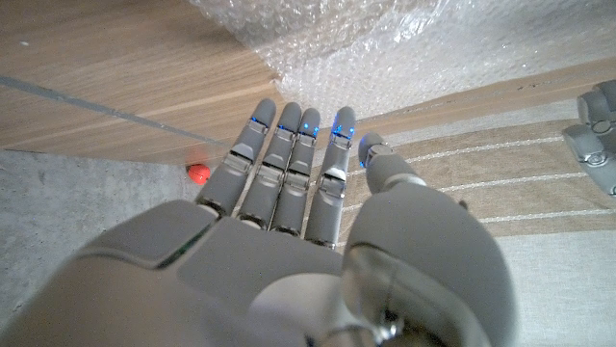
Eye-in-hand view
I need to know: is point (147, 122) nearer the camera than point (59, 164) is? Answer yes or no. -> Yes.
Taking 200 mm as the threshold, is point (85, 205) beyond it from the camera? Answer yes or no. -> Yes.
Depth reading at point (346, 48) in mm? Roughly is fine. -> 200 mm.
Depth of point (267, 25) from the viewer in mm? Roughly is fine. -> 161 mm.
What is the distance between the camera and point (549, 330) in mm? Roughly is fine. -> 652 mm.
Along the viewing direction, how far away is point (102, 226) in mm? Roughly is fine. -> 411 mm.
